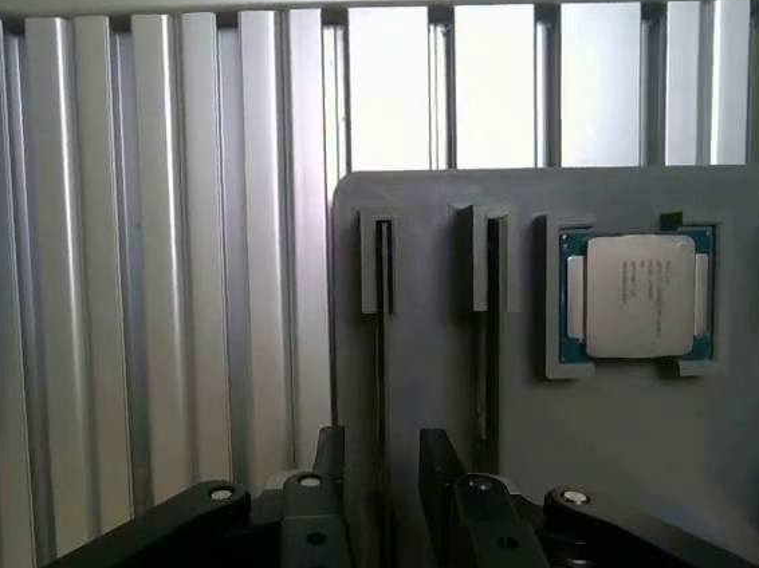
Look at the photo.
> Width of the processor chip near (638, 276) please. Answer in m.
0.038 m
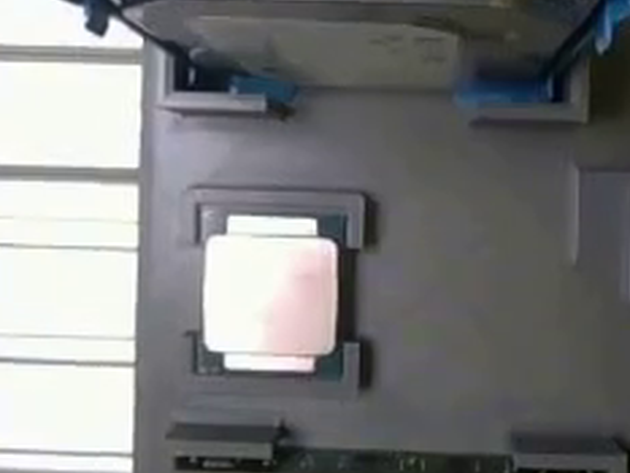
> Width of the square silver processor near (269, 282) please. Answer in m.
0.042 m
